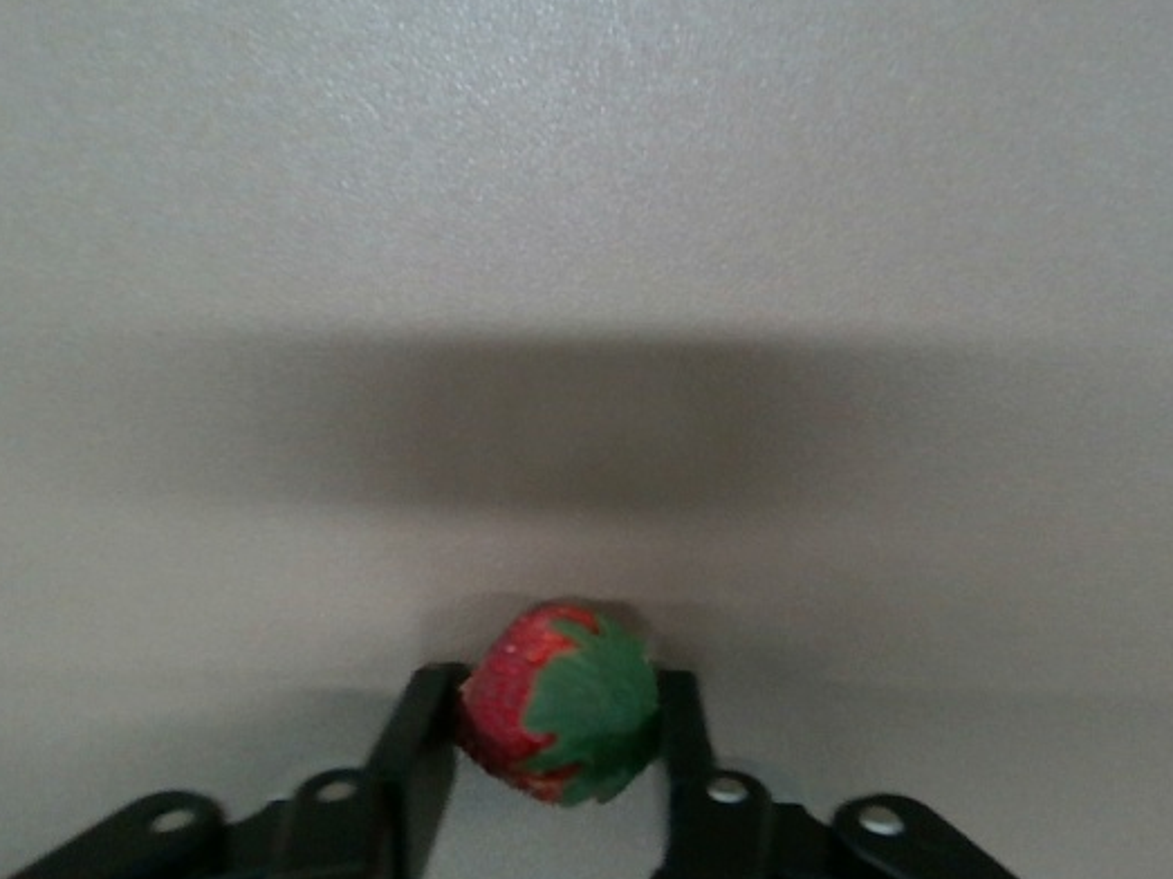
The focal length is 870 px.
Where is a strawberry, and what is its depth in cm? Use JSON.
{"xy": [561, 696], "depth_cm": 13.7}
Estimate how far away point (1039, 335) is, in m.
0.14
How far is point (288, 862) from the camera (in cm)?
9.6
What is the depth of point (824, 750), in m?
0.16
